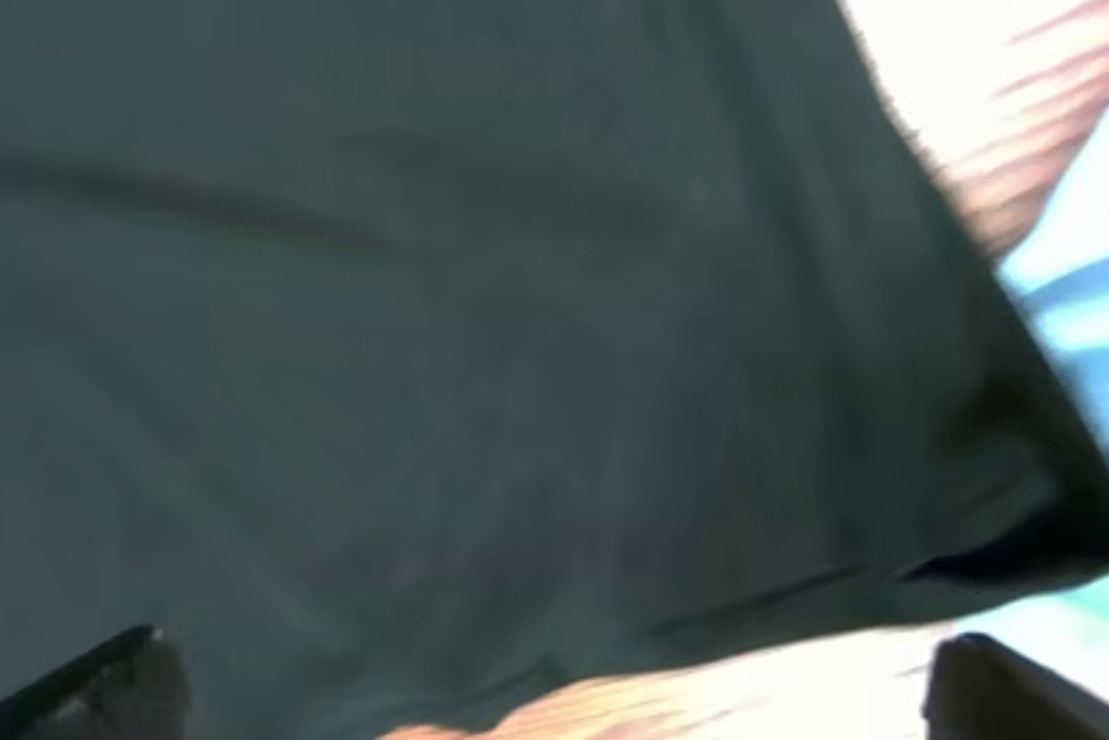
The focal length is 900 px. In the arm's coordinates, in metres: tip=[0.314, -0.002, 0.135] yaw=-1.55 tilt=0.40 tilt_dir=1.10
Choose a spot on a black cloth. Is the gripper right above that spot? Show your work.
Black cloth: at (345, 298)
Going straight down, the gripper lands at: (754, 361)
Gap right in the image ≈ -0.122 m
Gap up in the image ≈ 0.008 m
Image right, in the arm's axes = (cos(yaw), sin(yaw)) = (cos(-1.55), sin(-1.55)) = (0.021, -1.000)
Image up, in the arm's axes = (-sin(yaw), cos(yaw)) = (1.000, 0.021)
Move = gap right · image right + gap up · image up = -0.122 · (0.021, -1.000) + 0.008 · (1.000, 0.021) = (0.005, 0.122) m
New position = tip + move = (0.314, -0.002) + (0.005, 0.122) = (0.319, 0.120) m
Distance to move = √(0.005² + 0.122²) = 0.122 m
Lined up (within 0.02 m)? 0.122 ≥ 0.02, so no
